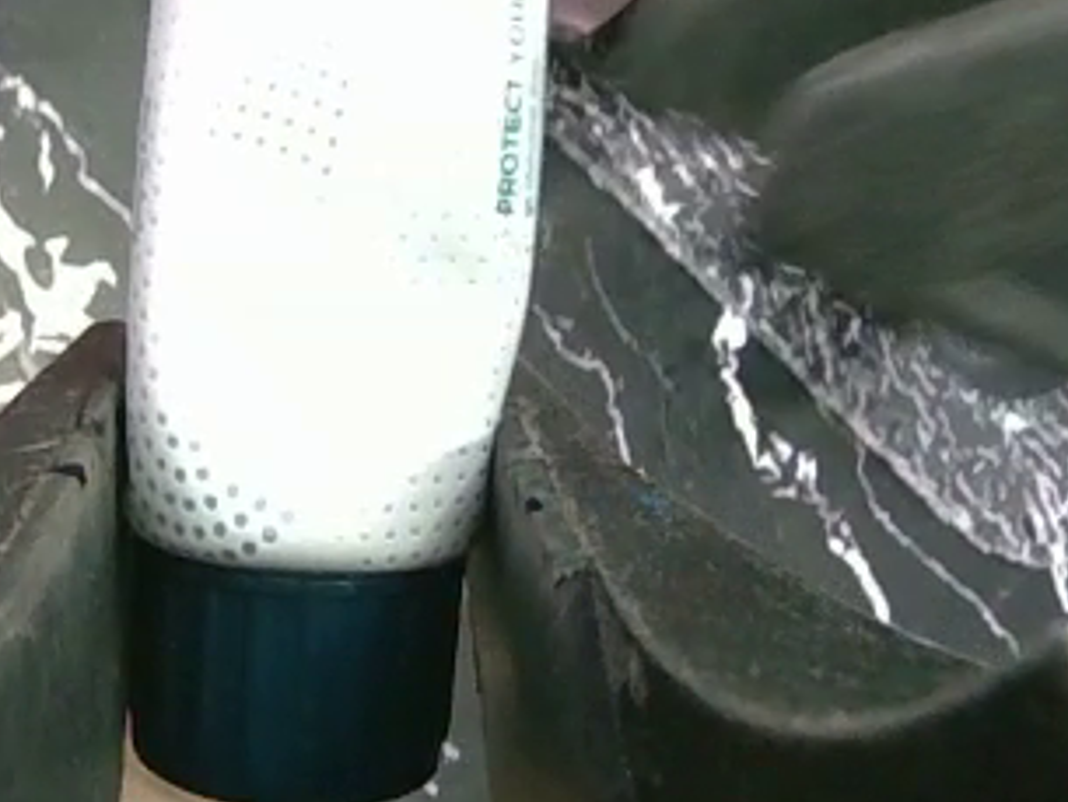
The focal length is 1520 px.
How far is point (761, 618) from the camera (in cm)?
8.0
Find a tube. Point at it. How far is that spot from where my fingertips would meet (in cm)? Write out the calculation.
Where the fingertips would meet: at (305, 374), depth ≈ 14.9 cm
Tube: at (341, 99), depth ≈ 11.2 cm
Ahead = object depth - fingertip depth = 11.2 - 14.9 = -3.7 cm
Right of the fingertips ≈ 0.3 cm
Down from the fingertips ≈ -2.5 cm
Straight-line distance = √(ahead² + right² + down²) = √((-3.7)² + 0.3² + (-2.5)²) = 4.5 cm
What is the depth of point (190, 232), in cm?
11.3
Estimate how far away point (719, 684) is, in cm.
6.5
